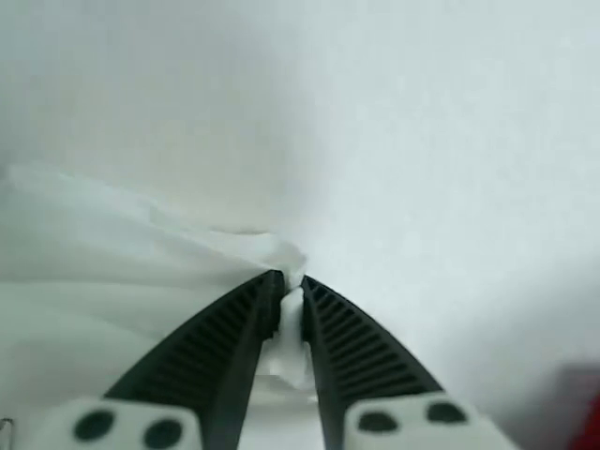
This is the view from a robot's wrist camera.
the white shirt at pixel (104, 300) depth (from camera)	0.14 meters
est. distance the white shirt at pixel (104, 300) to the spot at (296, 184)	0.07 meters
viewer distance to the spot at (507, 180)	0.13 meters
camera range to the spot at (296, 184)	0.13 meters
